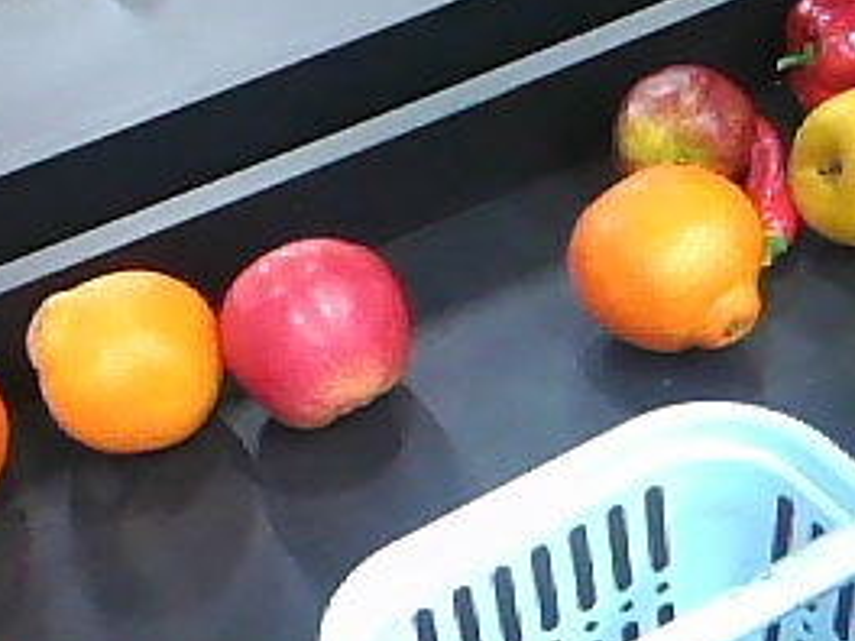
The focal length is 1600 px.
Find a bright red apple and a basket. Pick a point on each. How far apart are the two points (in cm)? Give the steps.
Bright red apple: at (315, 318), depth ≈ 75.8 cm
Basket: at (704, 561), depth ≈ 60.7 cm
Offset in the image plane ≈ 17.7 cm
Depth offset = 75.8 - 60.7 = 15.1 cm
Distance = √(offset in the image plane² + depth offset²) = √(17.7² + 15.1²) = 23.3 cm
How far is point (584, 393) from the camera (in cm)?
80.1
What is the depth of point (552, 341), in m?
0.832
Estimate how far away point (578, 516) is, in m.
0.569
